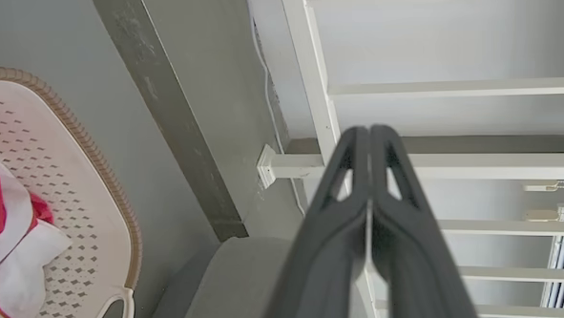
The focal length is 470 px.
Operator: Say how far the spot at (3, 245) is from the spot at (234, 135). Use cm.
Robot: 50.8
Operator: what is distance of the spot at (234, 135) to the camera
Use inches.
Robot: 37.1
